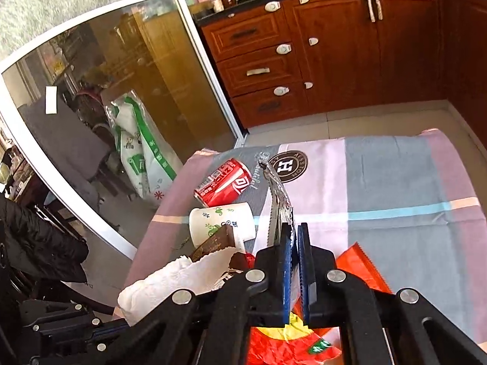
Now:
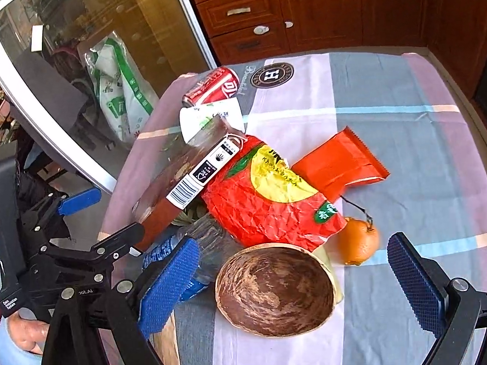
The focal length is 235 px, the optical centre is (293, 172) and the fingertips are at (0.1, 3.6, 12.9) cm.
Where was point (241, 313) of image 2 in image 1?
out of view
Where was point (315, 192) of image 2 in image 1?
[309, 333]
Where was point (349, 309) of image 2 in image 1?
out of view
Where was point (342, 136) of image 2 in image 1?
[351, 254]
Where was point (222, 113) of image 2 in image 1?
[231, 223]
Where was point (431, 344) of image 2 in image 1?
out of view
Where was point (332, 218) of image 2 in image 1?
[327, 350]
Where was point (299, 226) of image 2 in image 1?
[294, 357]
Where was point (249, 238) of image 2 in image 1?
[250, 362]
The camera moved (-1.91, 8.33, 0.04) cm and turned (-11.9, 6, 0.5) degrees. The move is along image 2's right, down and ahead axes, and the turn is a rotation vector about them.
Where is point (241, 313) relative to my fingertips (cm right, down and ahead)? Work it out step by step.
In image 1: out of view, so can't triangulate
Depth ≈ 18.9 cm
Right of the camera ≈ -5.0 cm
Down from the camera ≈ 13.4 cm
From the fingertips = (right, down, depth) - fingertips = (-5.0, 13.4, 18.9) - (0.1, 3.6, 12.9) = (-5.1, 9.8, 6.0) cm
Between the fingers? no
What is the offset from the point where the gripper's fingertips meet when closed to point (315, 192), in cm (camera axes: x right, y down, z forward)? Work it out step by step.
In image 1: (309, 333)
Lens distortion: too large to triangulate
Depth ≈ 19.2 cm
Right of the camera = (x - centre x) · depth / focal length = (315 - 293) · 19.2 / 235 = 1.8 cm
Down from the camera = (y - centre y) · depth / focal length = (192 - 172) · 19.2 / 235 = 1.6 cm
From the fingertips = (right, down, depth) - fingertips = (1.8, 1.6, 19.2) - (0.1, 3.6, 12.9) = (1.7, -2.0, 6.3) cm
Between the fingers? no
